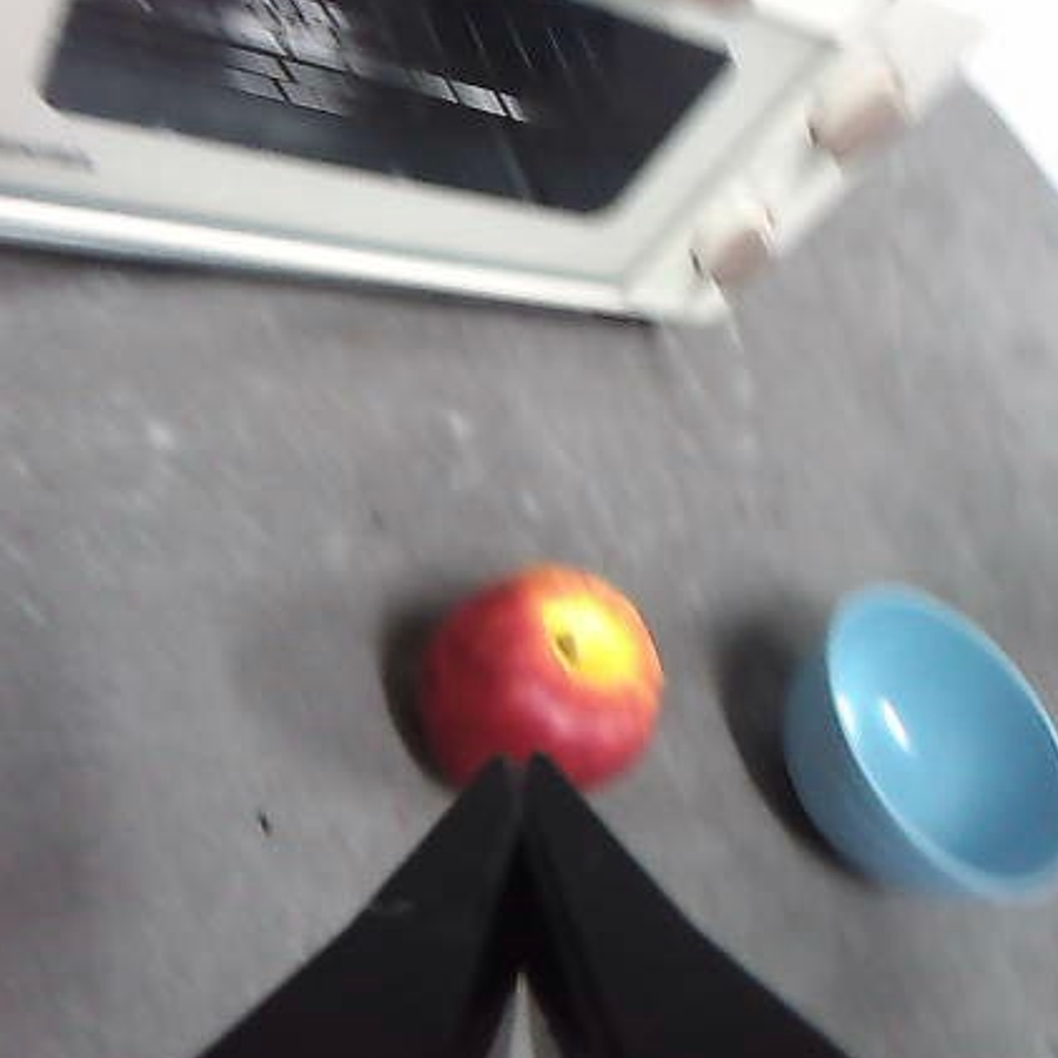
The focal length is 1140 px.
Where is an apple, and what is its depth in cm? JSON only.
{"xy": [546, 669], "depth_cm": 33.3}
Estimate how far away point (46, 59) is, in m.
0.326
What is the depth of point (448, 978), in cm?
8.2
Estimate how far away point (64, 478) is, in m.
0.355
